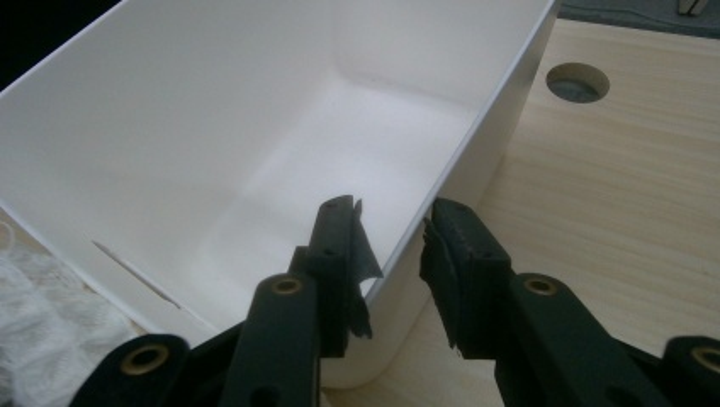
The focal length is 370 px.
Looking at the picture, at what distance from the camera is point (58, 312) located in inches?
9.93

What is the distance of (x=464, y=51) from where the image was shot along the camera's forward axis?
27.2cm

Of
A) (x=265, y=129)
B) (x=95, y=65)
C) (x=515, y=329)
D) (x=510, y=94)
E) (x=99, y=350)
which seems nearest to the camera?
(x=515, y=329)

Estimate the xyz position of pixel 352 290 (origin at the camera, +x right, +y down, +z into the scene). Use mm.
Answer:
(-2, 19, 79)

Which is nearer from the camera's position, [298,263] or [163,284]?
[298,263]

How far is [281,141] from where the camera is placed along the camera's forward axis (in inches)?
12.05

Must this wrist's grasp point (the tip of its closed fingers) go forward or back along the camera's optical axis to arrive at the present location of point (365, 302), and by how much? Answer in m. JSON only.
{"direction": "back", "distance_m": 0.025}

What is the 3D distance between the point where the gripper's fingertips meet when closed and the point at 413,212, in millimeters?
152

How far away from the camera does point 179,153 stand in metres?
0.252

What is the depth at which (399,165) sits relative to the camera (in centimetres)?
28.3

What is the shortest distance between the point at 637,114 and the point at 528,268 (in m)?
0.164

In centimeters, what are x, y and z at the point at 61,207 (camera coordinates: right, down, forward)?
(-16.6, 0.2, 20.5)

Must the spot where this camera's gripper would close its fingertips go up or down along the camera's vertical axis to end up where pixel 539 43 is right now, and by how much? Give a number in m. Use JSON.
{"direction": "up", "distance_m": 0.088}

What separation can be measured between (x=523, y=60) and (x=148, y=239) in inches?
9.78

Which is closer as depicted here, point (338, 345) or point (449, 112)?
point (338, 345)

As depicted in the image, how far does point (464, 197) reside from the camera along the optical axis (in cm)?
18.3

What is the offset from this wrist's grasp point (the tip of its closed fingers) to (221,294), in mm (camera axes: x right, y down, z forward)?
(-101, 55, 135)

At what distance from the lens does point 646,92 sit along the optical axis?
29.6cm

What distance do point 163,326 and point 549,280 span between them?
125mm

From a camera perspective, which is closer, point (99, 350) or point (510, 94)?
point (510, 94)

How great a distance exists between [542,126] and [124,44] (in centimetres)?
29.1

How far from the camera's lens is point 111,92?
8.24 inches

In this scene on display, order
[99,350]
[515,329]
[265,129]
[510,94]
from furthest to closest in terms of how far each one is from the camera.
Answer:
1. [265,129]
2. [99,350]
3. [510,94]
4. [515,329]

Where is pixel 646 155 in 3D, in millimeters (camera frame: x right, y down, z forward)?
(210, -35, 268)

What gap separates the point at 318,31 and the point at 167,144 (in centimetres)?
14.9

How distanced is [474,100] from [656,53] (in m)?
0.172

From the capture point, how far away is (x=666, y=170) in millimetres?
259
